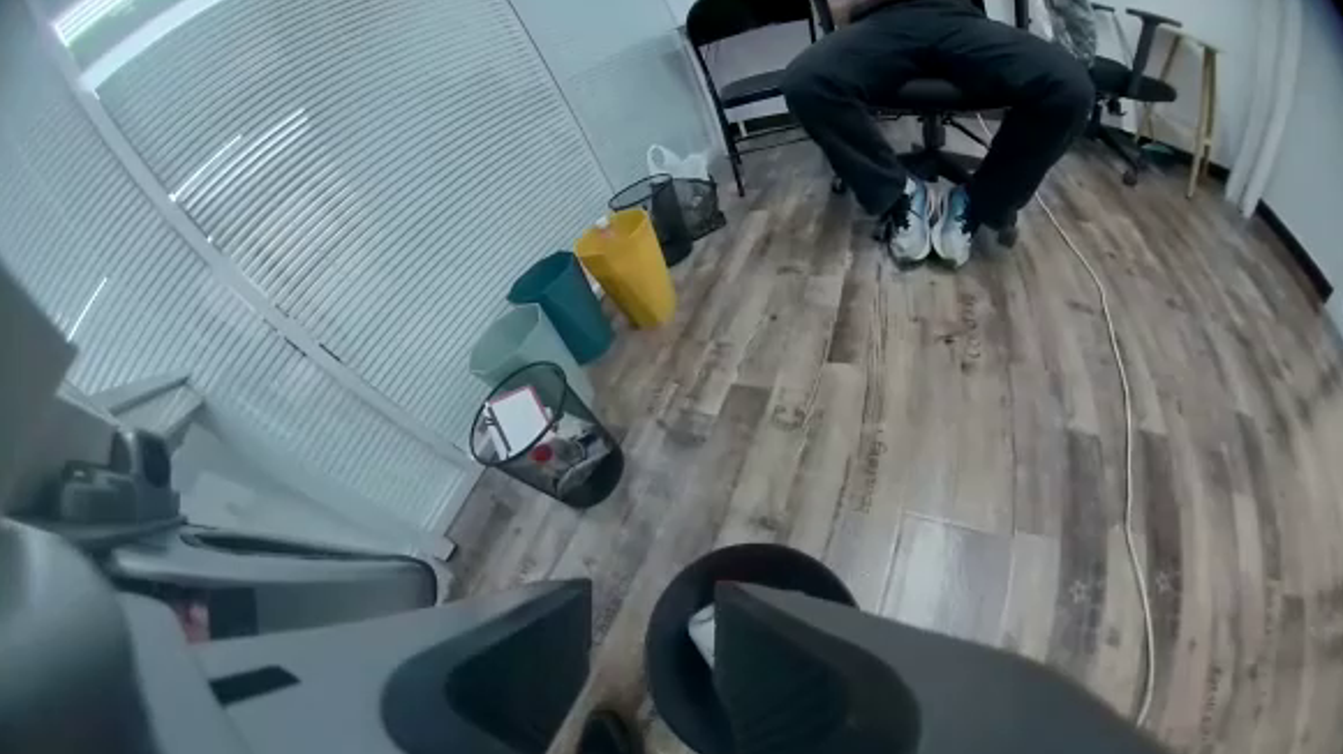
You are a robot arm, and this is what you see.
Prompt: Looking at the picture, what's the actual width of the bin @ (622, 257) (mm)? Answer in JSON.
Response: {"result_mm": 168}

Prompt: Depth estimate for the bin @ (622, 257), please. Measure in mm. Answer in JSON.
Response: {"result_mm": 800}

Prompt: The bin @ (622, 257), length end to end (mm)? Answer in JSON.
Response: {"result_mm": 308}

